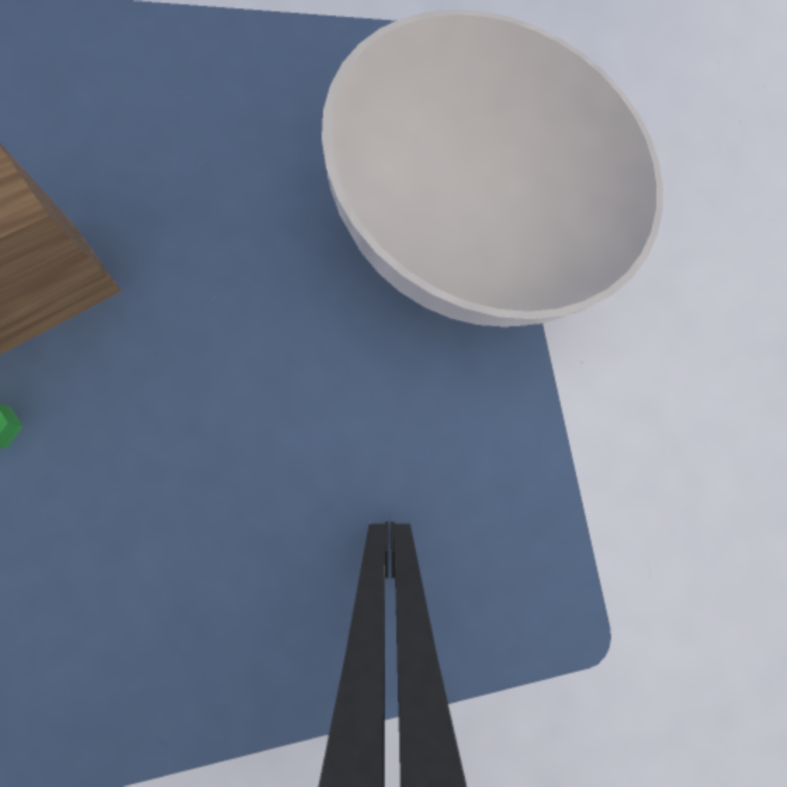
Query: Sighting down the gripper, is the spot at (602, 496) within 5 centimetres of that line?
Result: No
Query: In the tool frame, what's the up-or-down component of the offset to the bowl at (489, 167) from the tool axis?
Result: 15.2 centimetres up
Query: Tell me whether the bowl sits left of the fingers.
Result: No
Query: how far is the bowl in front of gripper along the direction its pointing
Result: 10.2 centimetres
